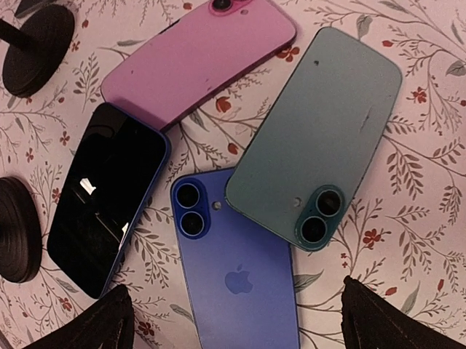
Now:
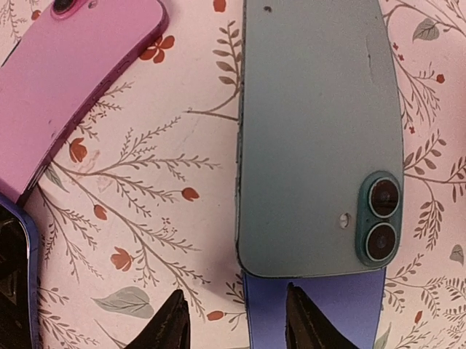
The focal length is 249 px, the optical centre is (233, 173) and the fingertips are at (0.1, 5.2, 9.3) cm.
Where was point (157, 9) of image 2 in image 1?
[291, 29]
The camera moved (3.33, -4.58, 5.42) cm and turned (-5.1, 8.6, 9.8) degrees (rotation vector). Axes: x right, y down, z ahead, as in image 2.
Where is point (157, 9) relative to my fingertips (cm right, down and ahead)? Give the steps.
In image 1: (291, 29)
Lens distortion: too large to triangulate
Depth ~ 9.2 cm
Right of the camera ~ -3.4 cm
Down from the camera ~ -7.4 cm
From the fingertips = (right, down, depth) - fingertips = (-3.4, -7.4, 9.2) - (0.1, 5.2, 9.3) = (-3.5, -12.6, -0.1) cm
Between the fingers? no
